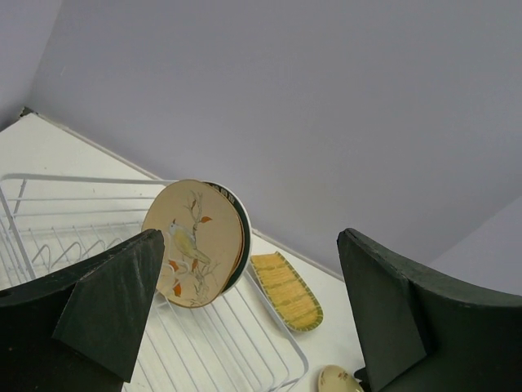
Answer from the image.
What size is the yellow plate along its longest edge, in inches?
8.1in.
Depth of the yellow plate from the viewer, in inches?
30.0in.
